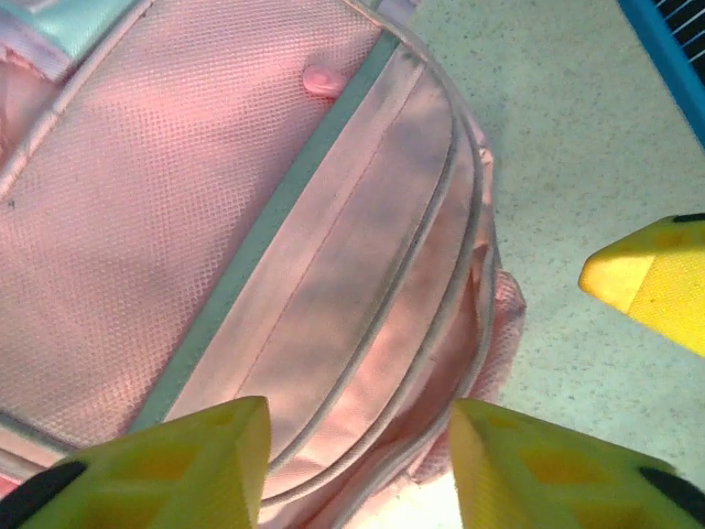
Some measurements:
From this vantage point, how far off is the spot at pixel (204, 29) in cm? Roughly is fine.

~18 centimeters.

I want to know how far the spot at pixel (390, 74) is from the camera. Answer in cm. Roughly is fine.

~19 centimeters.

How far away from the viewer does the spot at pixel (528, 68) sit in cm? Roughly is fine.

~40 centimeters.

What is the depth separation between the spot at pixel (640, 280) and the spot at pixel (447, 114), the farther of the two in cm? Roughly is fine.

~4 centimeters.

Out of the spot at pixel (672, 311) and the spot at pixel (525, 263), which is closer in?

The spot at pixel (672, 311).

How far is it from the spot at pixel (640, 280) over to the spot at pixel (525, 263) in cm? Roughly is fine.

~19 centimeters.

